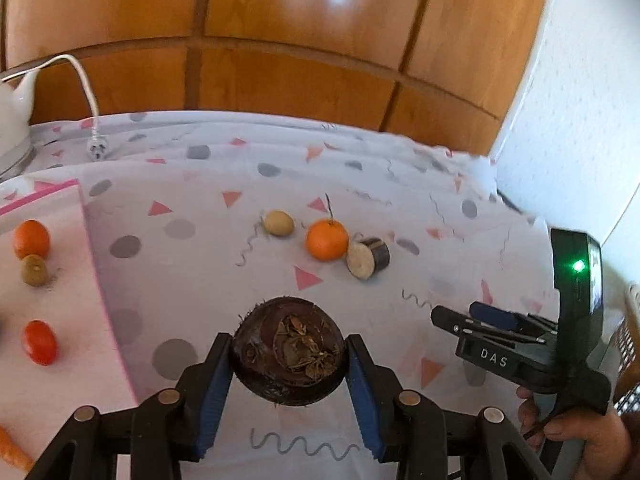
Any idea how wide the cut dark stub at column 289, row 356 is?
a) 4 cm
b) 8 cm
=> a) 4 cm
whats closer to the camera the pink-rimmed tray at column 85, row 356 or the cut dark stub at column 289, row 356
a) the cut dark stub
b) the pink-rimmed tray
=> a) the cut dark stub
